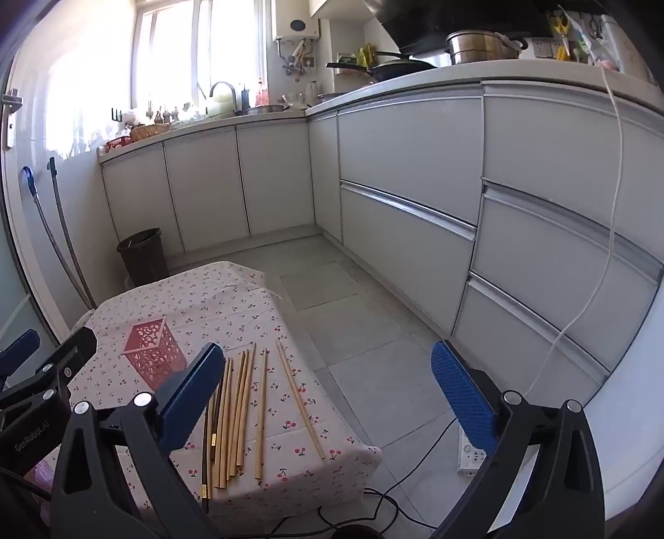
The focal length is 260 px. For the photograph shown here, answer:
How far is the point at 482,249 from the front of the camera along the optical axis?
495mm

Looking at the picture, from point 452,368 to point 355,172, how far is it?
965 mm

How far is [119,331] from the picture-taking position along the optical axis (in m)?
0.463

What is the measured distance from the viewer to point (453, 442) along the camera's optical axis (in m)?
0.456

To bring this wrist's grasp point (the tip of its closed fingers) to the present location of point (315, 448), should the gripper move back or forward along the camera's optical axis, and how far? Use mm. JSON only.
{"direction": "forward", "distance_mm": 141}

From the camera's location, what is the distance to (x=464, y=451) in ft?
1.311

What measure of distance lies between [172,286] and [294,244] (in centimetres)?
92.5

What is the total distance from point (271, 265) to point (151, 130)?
3.479 feet

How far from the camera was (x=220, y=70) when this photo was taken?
52.85 inches

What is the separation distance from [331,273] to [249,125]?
88.8 cm

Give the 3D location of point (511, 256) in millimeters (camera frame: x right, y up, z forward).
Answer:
(373, 37, 424)

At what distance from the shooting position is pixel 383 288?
1048 mm

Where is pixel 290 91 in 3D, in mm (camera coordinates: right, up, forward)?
(-280, 1366, 1535)

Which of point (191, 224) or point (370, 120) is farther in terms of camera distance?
point (191, 224)

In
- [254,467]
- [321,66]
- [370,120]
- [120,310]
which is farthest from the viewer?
[321,66]

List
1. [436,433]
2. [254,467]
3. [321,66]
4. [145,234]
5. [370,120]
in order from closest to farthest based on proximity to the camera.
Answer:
[254,467], [436,433], [370,120], [145,234], [321,66]

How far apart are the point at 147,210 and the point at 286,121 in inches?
35.35

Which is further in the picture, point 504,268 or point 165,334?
point 504,268

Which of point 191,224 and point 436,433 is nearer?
point 436,433

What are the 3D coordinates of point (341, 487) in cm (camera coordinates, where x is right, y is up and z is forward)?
(2.1, -32.5, 29.0)

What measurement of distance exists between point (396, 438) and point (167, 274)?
1250 mm

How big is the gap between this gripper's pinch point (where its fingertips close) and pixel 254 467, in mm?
252

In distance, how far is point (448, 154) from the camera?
1.654 ft

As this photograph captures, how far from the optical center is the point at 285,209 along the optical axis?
1443mm

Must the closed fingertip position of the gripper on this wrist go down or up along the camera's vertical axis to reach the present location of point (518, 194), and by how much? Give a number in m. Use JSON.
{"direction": "up", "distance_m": 0.188}

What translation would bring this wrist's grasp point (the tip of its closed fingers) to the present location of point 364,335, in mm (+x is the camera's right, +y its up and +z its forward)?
(119, -164, 689)

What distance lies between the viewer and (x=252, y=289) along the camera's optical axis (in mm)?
614
